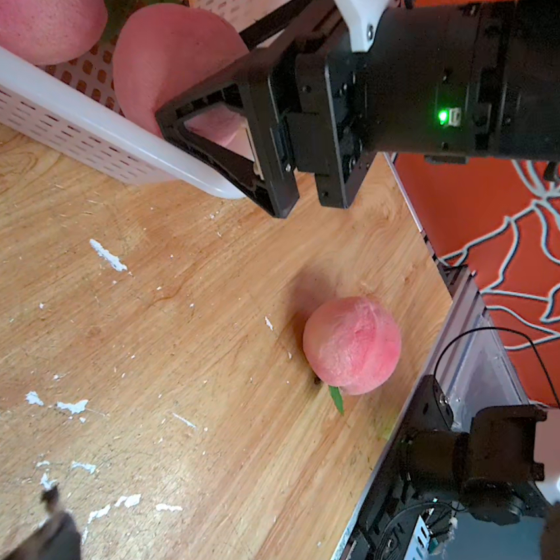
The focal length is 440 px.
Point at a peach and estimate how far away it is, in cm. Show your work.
Location: (353, 331)
Endpoints: (318, 309), (387, 378)
Apparent size = sqrt((387 - 318)^2 + (378 - 309)^2) = 98 px
True size ≈ 7.8 cm
Distance from the camera = focal length * true size / apparent size = 440 * 7.8 / 98 = 35.0 cm
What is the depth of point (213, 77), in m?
0.196
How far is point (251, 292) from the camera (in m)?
0.370
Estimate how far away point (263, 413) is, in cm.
35.5
